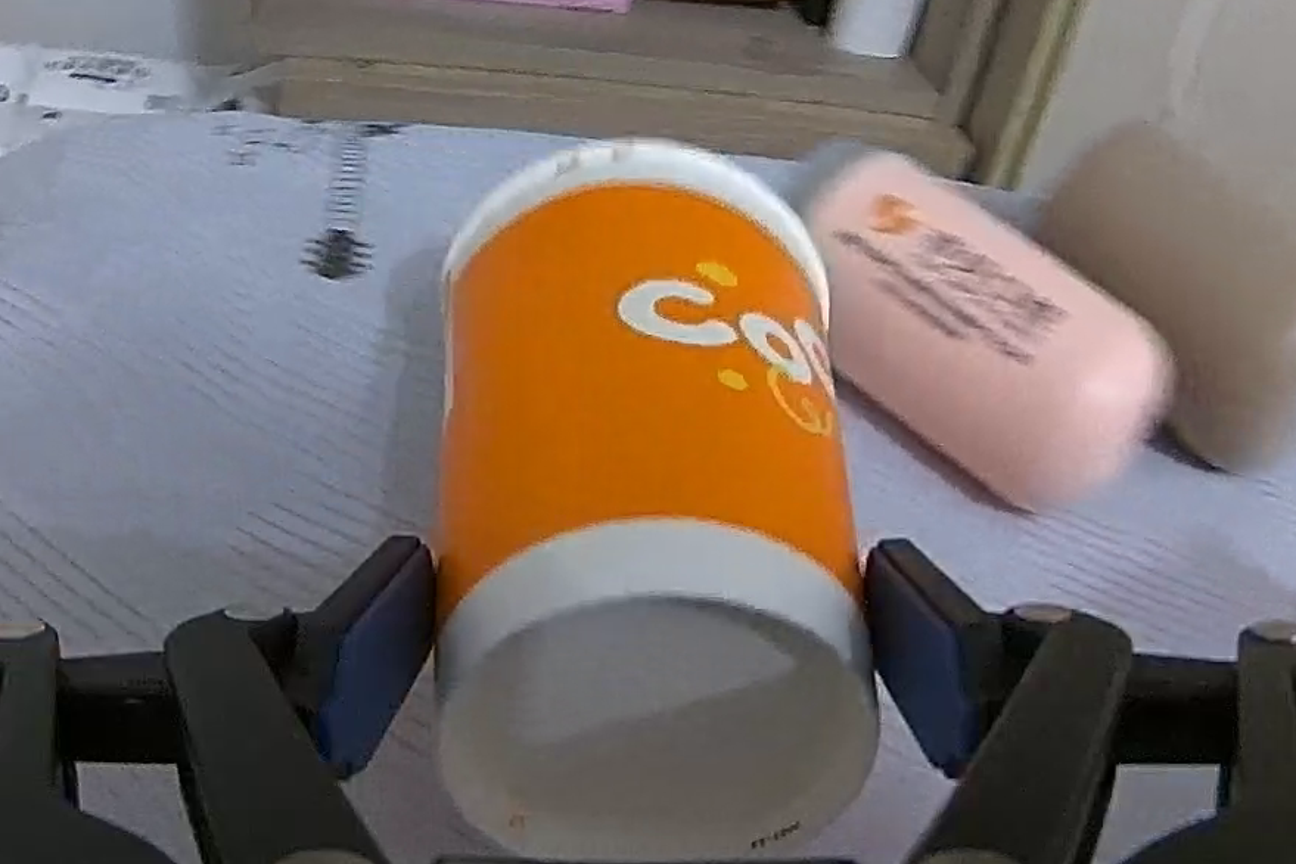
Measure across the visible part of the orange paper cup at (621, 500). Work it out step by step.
Actual span ~ 5.7 cm
Endpoints: (439, 506), (850, 494)
Apparent span = sqrt((850 - 439)**2 + (506 - 494)**2) = 411 px
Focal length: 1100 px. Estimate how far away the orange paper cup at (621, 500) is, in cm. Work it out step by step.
Depth = focal length * actual span / apparent span = 1100 * 5.7 / 411 = 15.3 cm
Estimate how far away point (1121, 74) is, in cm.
67.6
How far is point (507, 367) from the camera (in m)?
0.164
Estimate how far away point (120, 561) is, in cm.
22.2
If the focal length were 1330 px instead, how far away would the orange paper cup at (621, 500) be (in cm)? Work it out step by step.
Depth = focal length * actual span / apparent span = 1330 * 5.7 / 411 = 18.4 cm
